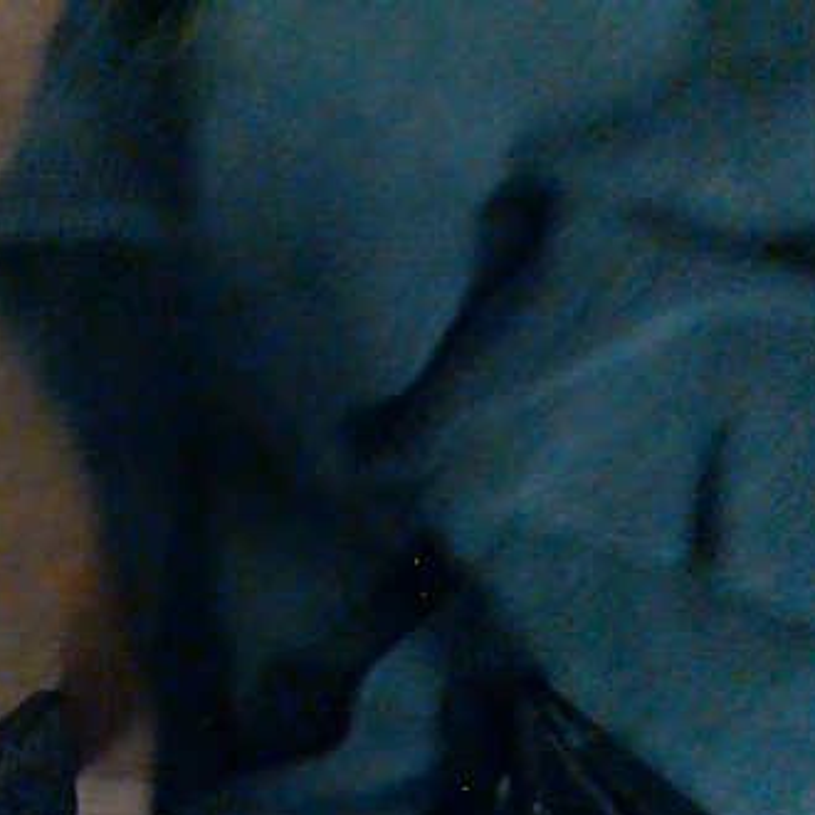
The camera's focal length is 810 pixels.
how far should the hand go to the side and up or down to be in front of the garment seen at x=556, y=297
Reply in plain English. Just 3.3 cm right and 4.5 cm up.
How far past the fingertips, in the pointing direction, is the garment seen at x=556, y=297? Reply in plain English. Around 2.6 cm forward.
